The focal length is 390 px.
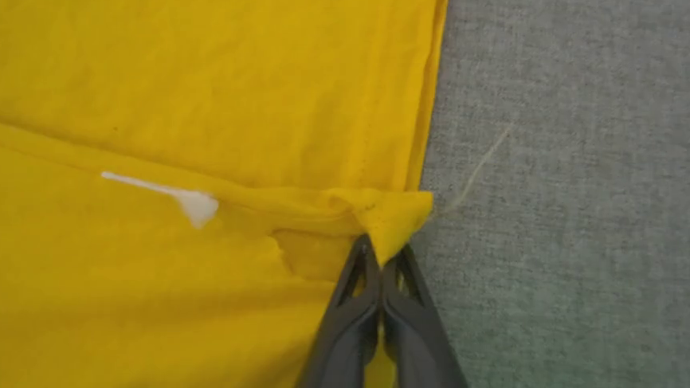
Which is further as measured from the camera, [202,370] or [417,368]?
[202,370]

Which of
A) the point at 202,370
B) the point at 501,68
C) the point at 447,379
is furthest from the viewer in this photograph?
the point at 501,68

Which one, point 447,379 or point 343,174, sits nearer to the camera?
point 447,379

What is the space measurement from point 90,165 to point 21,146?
2.1 centimetres

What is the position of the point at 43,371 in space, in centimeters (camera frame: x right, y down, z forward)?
(-7.1, 4.2, 9.6)

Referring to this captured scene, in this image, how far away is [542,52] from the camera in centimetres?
11.3

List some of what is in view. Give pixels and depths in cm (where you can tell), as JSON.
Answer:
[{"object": "loose pale thread", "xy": [476, 170]}, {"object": "garment", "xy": [153, 52], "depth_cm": 11.7}]

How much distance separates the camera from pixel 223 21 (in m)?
0.12

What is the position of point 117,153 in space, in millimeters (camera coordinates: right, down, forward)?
(-60, -11, 109)

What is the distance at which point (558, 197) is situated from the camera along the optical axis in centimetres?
9.9

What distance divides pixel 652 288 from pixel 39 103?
0.563 ft

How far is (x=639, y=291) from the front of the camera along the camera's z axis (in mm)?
91

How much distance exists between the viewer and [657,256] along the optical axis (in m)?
0.09

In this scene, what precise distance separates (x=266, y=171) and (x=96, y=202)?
0.145 ft

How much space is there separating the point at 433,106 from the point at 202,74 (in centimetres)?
6.5

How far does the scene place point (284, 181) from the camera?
0.339 feet

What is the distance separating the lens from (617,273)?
92 mm

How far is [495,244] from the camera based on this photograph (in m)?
0.10
